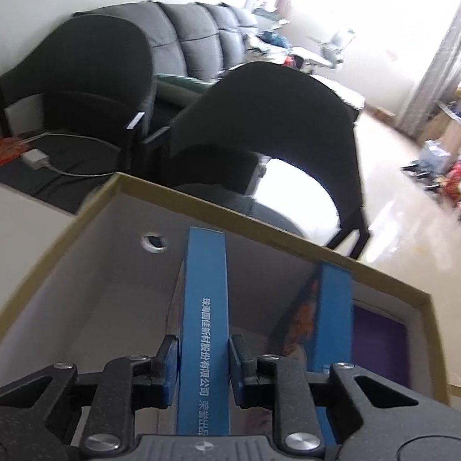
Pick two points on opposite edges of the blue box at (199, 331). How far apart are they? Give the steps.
True size ≈ 1.9 cm
Endpoints: (180, 331), (229, 332)
Size in pixels = √((229 − 180)² + (332 − 331)²) = 49 px
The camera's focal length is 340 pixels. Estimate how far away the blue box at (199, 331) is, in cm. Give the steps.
Depth = focal length × true size ÷ size in pixels = 340 × 1.9 ÷ 49 = 13.2 cm
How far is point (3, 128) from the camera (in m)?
0.869
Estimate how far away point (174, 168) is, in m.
0.890
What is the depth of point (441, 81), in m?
3.008
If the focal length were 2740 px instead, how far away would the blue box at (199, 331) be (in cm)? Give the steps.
Depth = focal length × true size ÷ size in pixels = 2740 × 1.9 ÷ 49 = 106.2 cm
